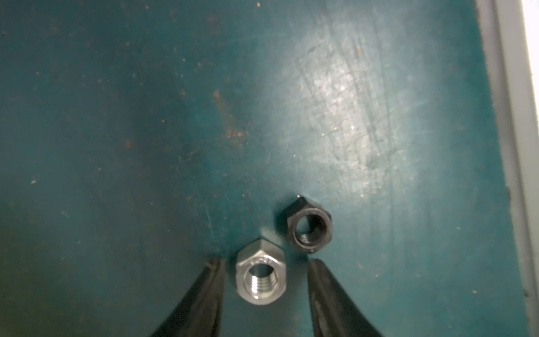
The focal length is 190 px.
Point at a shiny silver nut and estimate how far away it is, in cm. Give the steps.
Pixel: (264, 281)
Opposite edges: (236, 272), (285, 271)
Apparent size = √((285 − 236)² + (272 − 271)²) = 49 px
Real size ≈ 2.3 cm
Distance from the camera = focal length × real size / apparent size = 190 × 2.3 / 49 = 8.9 cm
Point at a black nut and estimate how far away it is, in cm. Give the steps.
Pixel: (307, 242)
Opposite edges: (291, 244), (322, 208)
Apparent size = √((322 − 291)² + (244 − 208)²) = 48 px
Real size ≈ 2.1 cm
Distance from the camera = focal length × real size / apparent size = 190 × 2.1 / 48 = 8.3 cm
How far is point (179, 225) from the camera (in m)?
0.094
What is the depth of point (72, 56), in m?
0.083
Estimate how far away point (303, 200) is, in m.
0.092
